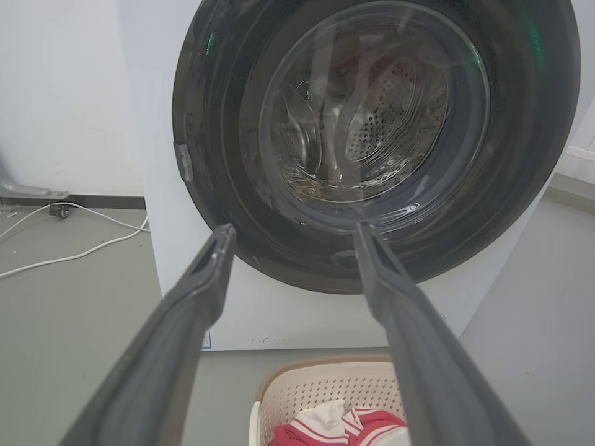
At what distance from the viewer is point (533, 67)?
1.132ft

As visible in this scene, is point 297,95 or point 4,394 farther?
point 4,394

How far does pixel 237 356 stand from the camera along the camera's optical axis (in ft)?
2.158

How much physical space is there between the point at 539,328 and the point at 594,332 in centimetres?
15.9

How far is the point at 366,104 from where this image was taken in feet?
1.394

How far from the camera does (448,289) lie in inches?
22.83

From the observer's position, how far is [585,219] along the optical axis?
1.295m

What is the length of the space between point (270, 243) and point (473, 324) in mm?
625

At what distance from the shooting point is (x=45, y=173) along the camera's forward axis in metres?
1.030

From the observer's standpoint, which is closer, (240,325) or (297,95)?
(297,95)

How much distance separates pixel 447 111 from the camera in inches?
16.64

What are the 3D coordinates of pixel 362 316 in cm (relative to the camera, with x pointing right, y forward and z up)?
(12.7, 59.9, -18.3)

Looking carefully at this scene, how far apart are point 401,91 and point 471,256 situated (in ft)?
0.935

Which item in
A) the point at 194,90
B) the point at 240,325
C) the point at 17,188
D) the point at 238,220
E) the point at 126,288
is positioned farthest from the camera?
the point at 17,188

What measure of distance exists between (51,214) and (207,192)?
99.2 cm

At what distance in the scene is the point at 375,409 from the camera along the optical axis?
0.549m

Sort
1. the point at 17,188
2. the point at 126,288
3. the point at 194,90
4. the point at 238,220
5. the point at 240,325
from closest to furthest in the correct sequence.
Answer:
the point at 194,90 < the point at 238,220 < the point at 240,325 < the point at 126,288 < the point at 17,188

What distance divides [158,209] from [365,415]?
1.602 ft

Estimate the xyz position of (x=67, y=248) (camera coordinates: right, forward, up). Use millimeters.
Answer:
(-694, 912, -76)

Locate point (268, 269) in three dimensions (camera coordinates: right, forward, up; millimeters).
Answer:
(-44, 472, -71)

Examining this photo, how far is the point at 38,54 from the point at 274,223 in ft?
3.032

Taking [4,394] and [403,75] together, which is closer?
[403,75]

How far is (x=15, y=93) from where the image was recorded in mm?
872
